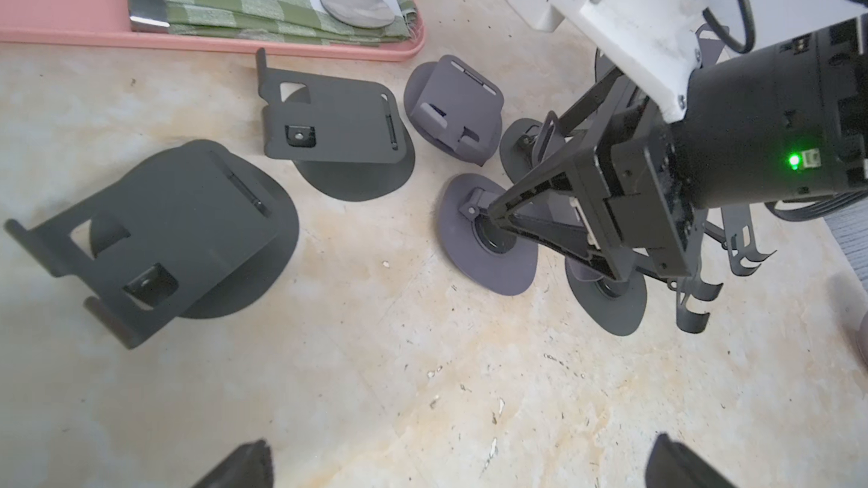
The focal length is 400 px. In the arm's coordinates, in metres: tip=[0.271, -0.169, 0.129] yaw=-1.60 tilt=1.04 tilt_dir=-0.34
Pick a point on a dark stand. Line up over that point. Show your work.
Dark stand: at (184, 218)
Spot straight below the gripper: (333, 458)
Offset right in the picture ≈ -0.083 m
Offset up in the picture ≈ 0.090 m
Picture right, in the arm's axes = (cos(yaw), sin(yaw)) = (cos(-1.60), sin(-1.60)) = (-0.029, -1.000)
Picture up, in the arm's axes = (-sin(yaw), cos(yaw)) = (1.000, -0.029)
Move = offset right · picture right + offset up · picture up = -0.083 · (-0.029, -1.000) + 0.090 · (1.000, -0.029) = (0.092, 0.080) m
Target = tip + move = (0.271, -0.169) + (0.092, 0.080) = (0.363, -0.089) m
Length of the move = √(0.092² + 0.080²) = 0.122 m
Lined up already (within 0.02 m)? 0.122 ≥ 0.02, so no
